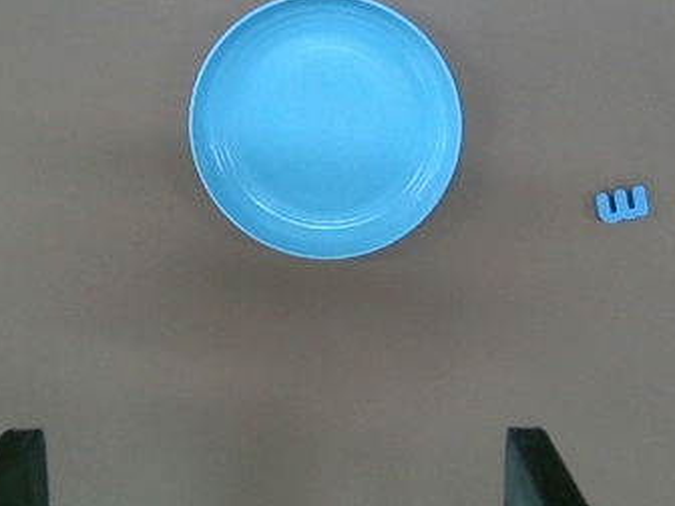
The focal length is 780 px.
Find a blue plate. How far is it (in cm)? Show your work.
Position in the image: (324, 123)
Edges: (189, 125), (461, 125)
Size in pixels = 461 - 189 = 272 px
True size ~ 19.7 cm
Depth = focal length * true size / size in pixels = 780 * 19.7 / 272 = 56.5 cm
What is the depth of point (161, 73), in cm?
58.9
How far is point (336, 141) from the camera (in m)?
0.59
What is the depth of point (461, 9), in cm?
56.8
